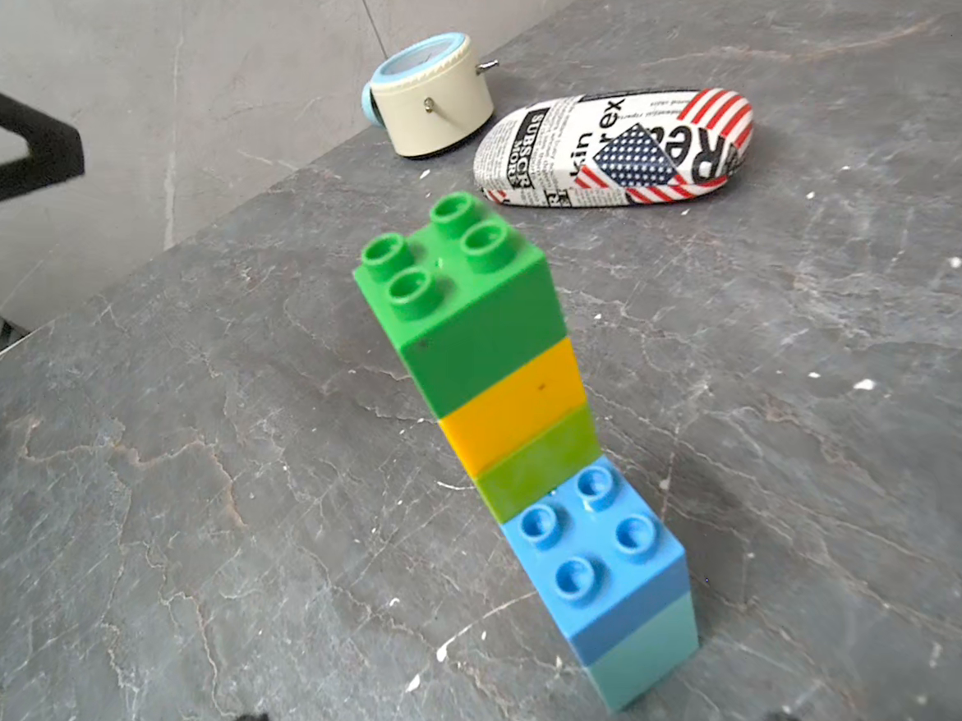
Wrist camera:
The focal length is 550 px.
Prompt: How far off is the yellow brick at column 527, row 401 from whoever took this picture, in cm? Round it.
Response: 12 cm from the camera.

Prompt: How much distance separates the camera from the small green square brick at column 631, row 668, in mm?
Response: I'd say 140 mm.

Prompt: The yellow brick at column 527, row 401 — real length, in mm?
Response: Roughly 30 mm.

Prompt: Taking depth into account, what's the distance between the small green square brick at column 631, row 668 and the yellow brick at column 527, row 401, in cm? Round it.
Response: Around 7 cm, point to point.

